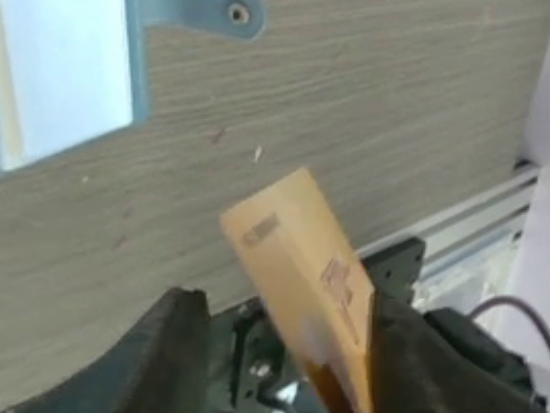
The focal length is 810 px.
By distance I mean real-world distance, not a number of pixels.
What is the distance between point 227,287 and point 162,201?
0.090 meters

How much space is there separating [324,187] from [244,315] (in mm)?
92

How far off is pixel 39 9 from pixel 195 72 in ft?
0.317

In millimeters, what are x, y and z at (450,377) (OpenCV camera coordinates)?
(21, 21, 96)

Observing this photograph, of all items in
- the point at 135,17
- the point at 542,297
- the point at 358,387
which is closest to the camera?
the point at 358,387

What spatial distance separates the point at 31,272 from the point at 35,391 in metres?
0.066

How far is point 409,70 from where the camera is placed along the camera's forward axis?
517mm

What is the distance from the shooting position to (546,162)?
738 millimetres

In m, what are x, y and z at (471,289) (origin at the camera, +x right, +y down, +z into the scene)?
(0.183, 0.077, 0.744)

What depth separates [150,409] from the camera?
9.1cm

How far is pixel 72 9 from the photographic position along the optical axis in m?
0.301

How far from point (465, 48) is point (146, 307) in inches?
11.65

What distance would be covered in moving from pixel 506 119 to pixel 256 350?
309 mm

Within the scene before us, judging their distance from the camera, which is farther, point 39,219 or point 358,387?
point 39,219

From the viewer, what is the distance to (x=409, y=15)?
0.491 m

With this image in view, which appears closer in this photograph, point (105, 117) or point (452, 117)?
point (105, 117)

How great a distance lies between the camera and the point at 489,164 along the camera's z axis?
67.4cm

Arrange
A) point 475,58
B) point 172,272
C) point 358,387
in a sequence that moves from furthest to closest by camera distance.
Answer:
point 475,58
point 172,272
point 358,387

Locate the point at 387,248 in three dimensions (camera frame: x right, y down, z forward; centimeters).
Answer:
(8.2, 3.1, 58.5)

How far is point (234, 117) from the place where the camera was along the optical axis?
0.408 metres

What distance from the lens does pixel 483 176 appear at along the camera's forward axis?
0.677 meters

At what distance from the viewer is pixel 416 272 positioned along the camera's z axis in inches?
24.41

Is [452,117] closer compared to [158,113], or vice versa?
[158,113]
